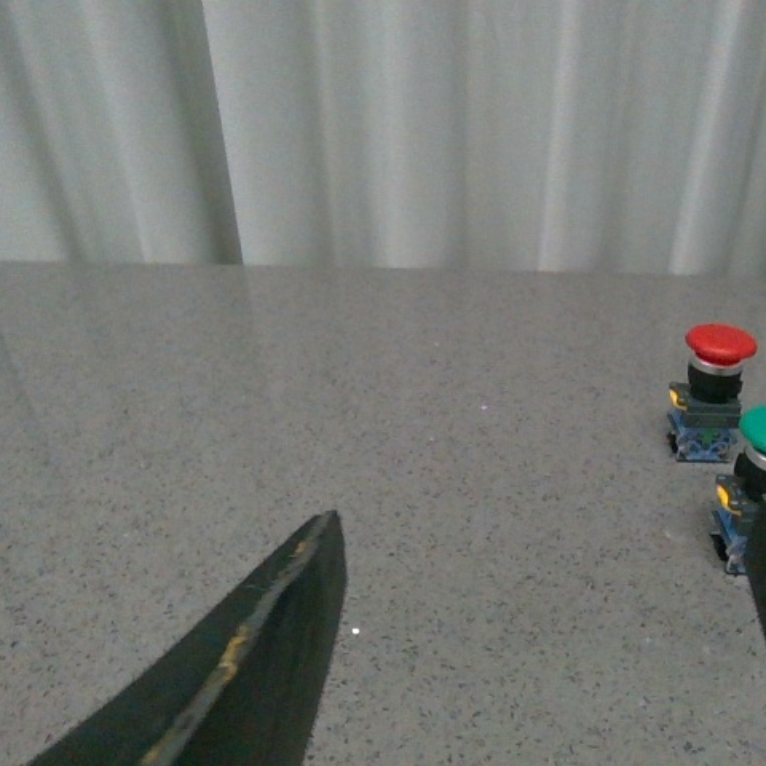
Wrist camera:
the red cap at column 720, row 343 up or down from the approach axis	down
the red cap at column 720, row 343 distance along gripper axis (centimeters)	23.7
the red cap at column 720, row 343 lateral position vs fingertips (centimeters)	right 12.4
